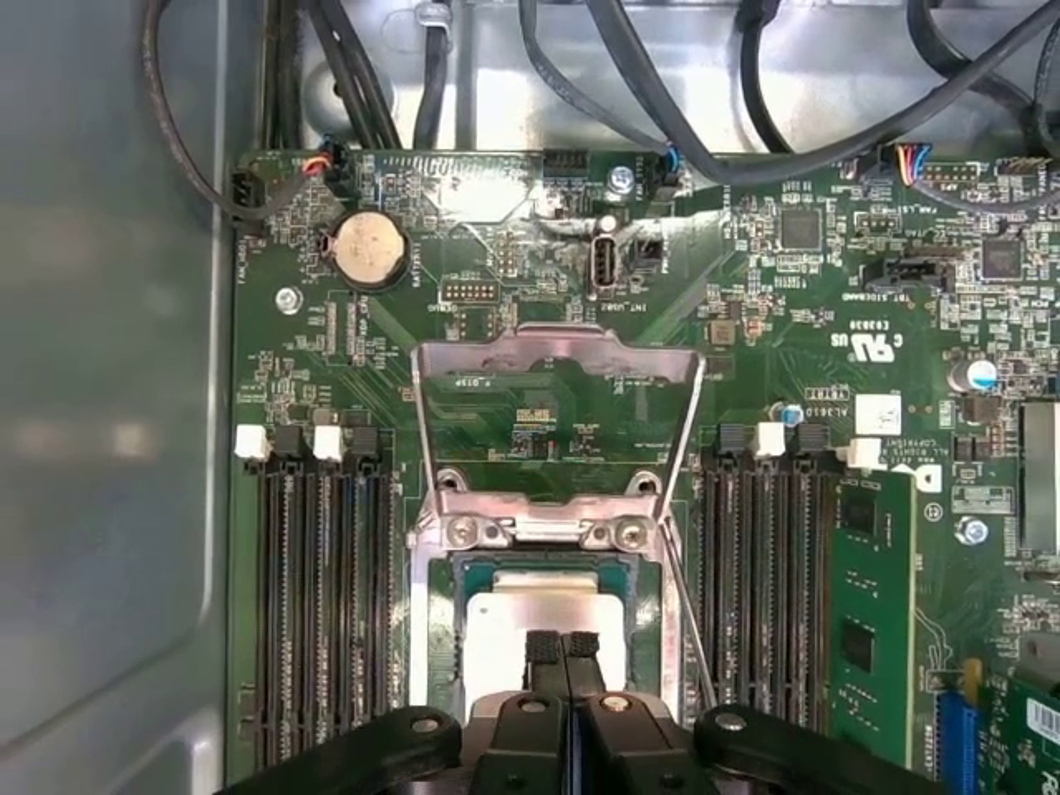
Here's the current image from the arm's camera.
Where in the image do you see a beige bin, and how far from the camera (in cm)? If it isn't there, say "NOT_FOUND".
NOT_FOUND
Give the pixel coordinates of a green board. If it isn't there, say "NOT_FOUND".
(795, 298)
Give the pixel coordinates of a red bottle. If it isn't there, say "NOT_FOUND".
NOT_FOUND
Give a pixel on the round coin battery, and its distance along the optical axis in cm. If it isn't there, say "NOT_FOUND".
(370, 249), 18 cm
